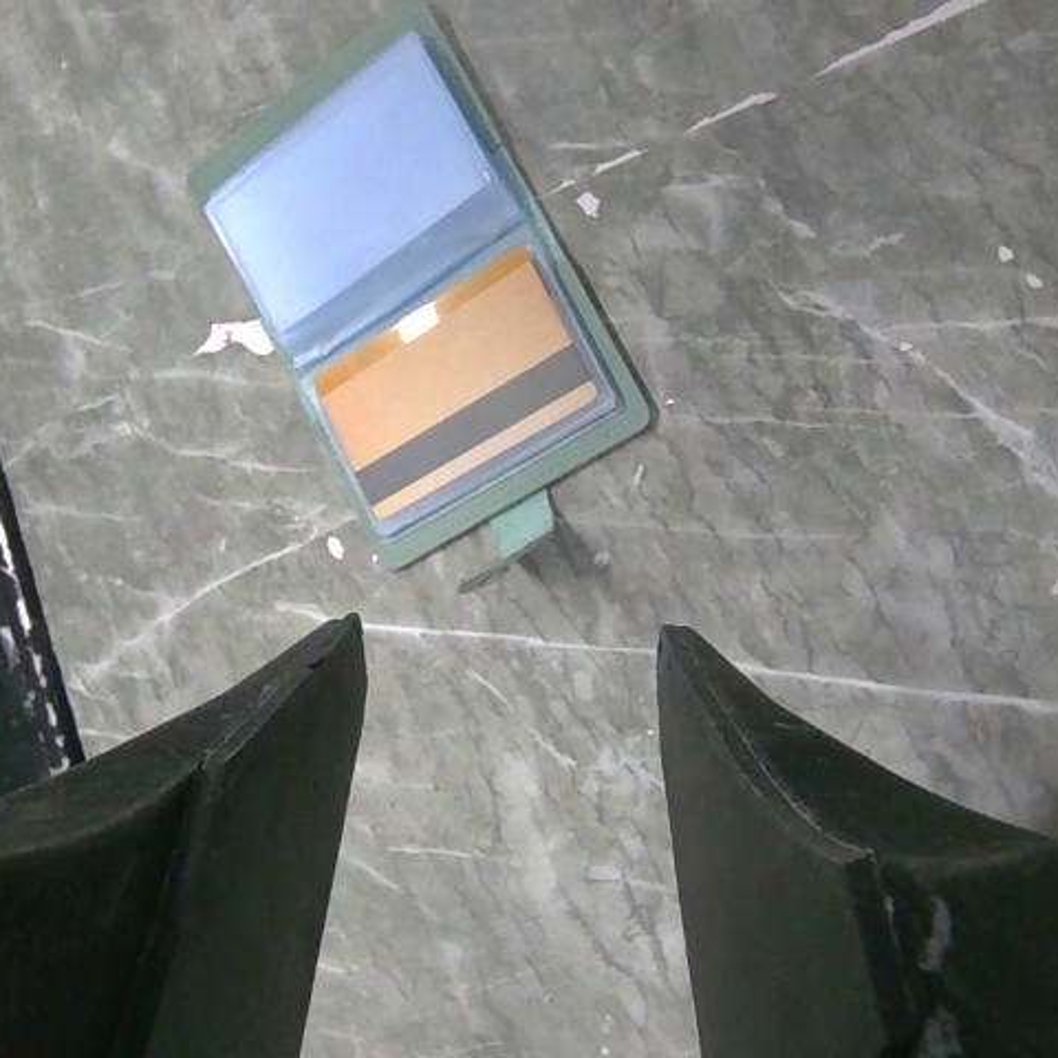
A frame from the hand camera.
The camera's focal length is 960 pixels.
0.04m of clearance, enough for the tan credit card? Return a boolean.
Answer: false
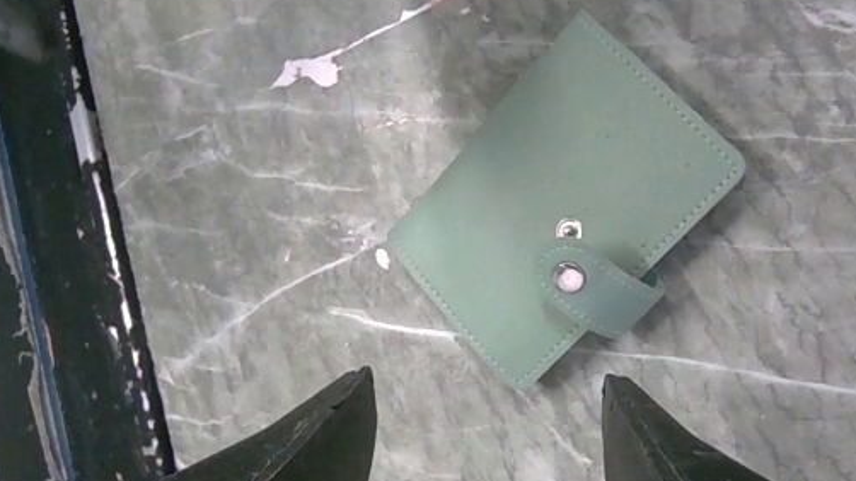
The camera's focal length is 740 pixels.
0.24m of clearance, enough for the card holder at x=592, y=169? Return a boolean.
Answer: true
